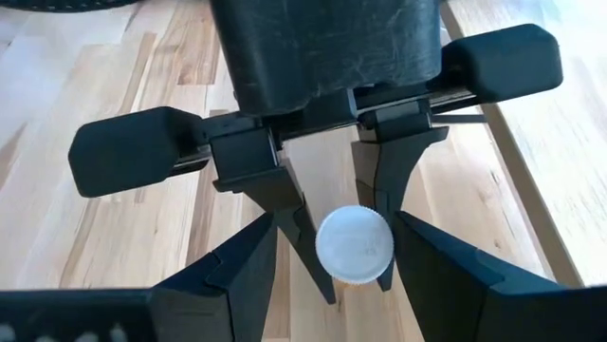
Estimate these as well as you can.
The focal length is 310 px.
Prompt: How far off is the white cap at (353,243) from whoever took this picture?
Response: 10 centimetres

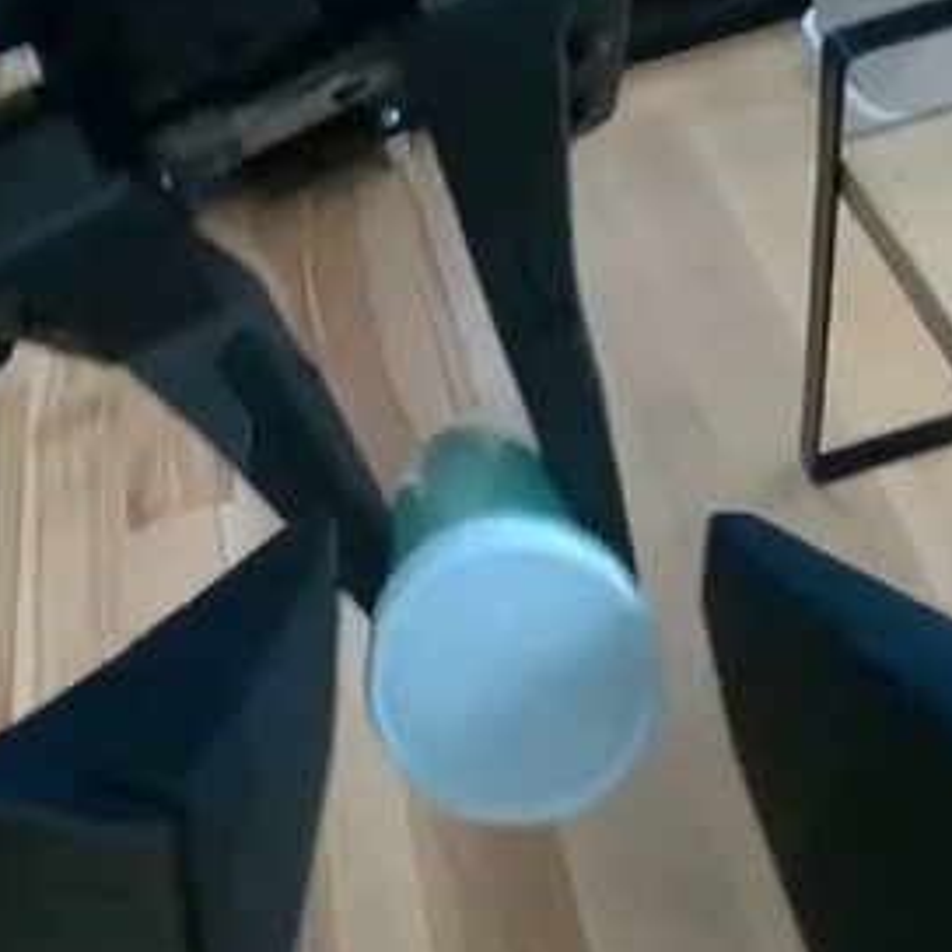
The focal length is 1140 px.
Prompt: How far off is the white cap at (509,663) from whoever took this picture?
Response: 10 centimetres

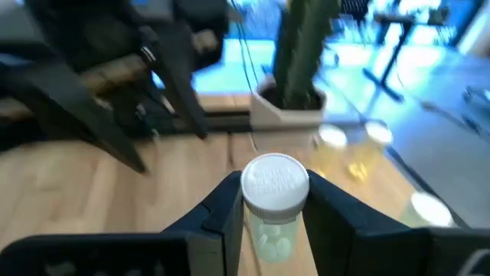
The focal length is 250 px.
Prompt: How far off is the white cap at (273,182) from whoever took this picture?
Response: 9 centimetres

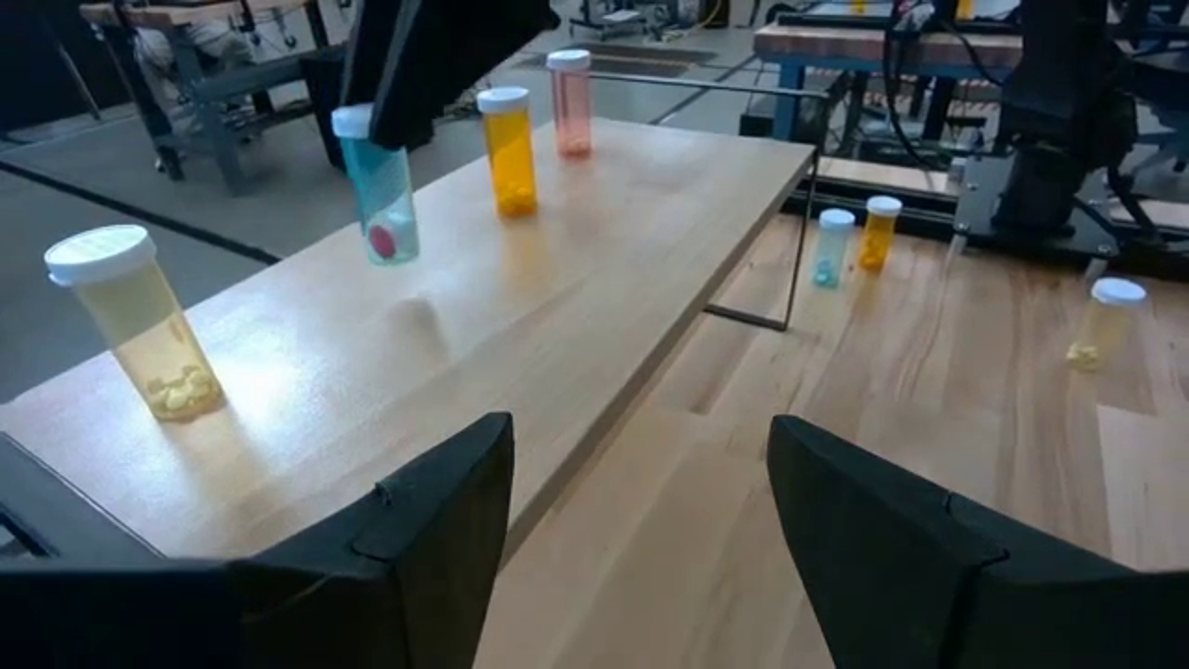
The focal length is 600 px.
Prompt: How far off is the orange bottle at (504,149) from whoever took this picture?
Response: 31 centimetres

